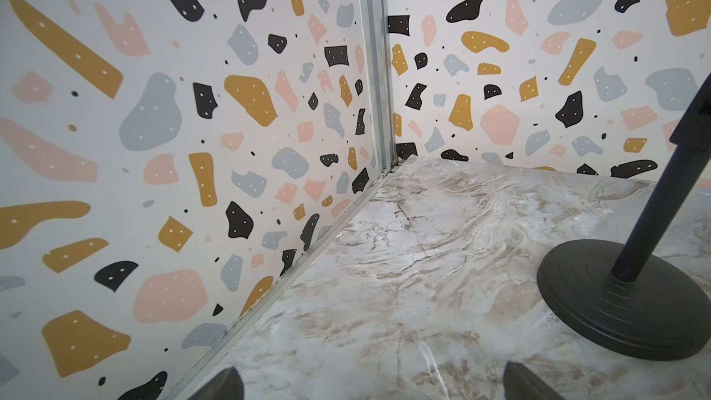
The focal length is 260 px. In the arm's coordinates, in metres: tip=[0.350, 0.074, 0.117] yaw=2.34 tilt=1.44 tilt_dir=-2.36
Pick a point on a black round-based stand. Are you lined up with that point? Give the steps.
Black round-based stand: pixel (626, 307)
Going straight down, the gripper lands: below the picture
Gap right in the picture ≈ 0.187 m
Gap up in the picture ≈ 0.084 m
Picture right, in the arm's axes = (cos(yaw), sin(yaw)) = (cos(2.34), sin(2.34)) = (-0.696, 0.718)
Picture up, in the arm's axes = (-sin(yaw), cos(yaw)) = (-0.718, -0.696)
Move = gap right · picture right + gap up · picture up = 0.187 · (-0.696, 0.718) + 0.084 · (-0.718, -0.696) = (-0.190, 0.076) m
New position = tip + move = (0.350, 0.074) + (-0.190, 0.076) = (0.160, 0.150) m
Distance to move = √((-0.190)² + 0.076²) = 0.205 m
Lined up (within 0.02 m)? 0.205 ≥ 0.02, so no
